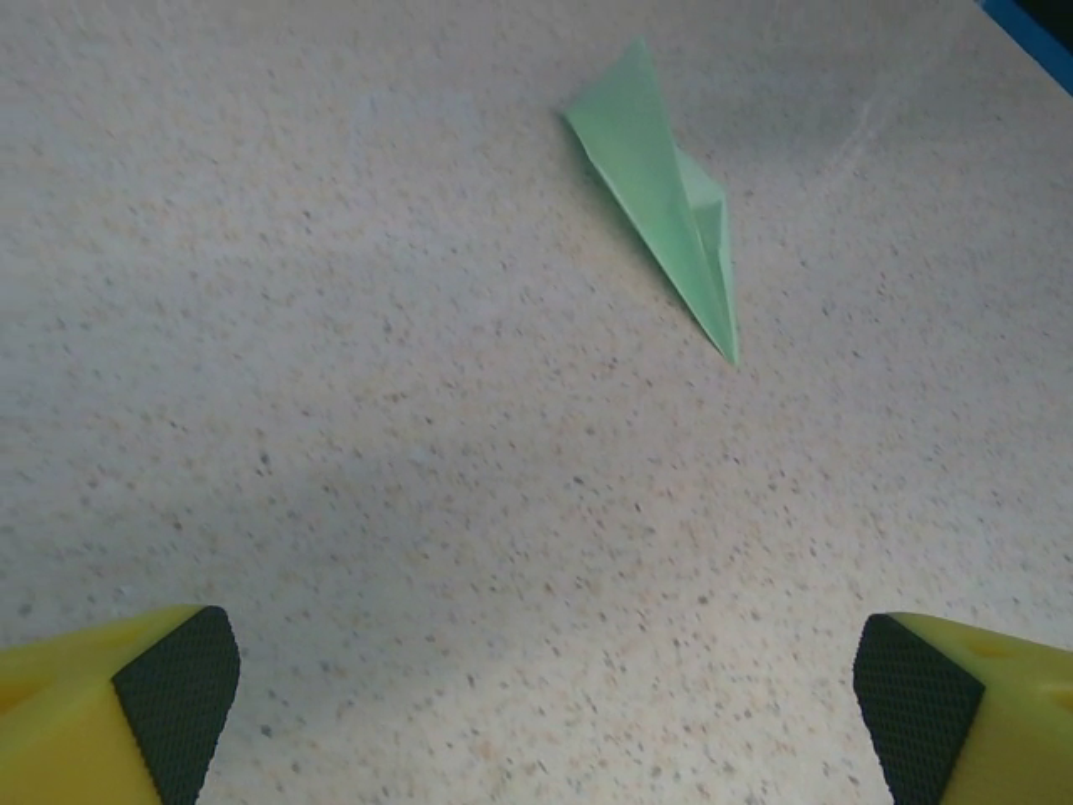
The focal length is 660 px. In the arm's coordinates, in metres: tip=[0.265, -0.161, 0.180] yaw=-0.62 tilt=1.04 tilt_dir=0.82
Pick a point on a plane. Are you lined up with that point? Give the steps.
Plane: pixel (663, 185)
Going straight down, the gripper lands at: (444, 735)
Error right in the image ≈ 0.096 m
Error up in the image ≈ 0.279 m
Image right, in the arm's axes = (cos(yaw), sin(yaw)) = (cos(-0.62), sin(-0.62)) = (0.814, -0.581)
Image up, in the arm's axes = (-sin(yaw), cos(yaw)) = (0.581, 0.814)
Move = error right * image right + error up * image up = 0.096 * (0.814, -0.581) + 0.279 * (0.581, 0.814) = (0.240, 0.171) m
Goal = tip + move = (0.265, -0.161) + (0.240, 0.171) = (0.505, 0.010) m
Length of the move = sqrt(0.240^2 + 0.171^2) = 0.295 m
Lined up (within 0.02 m)? 0.295 >= 0.02, so no
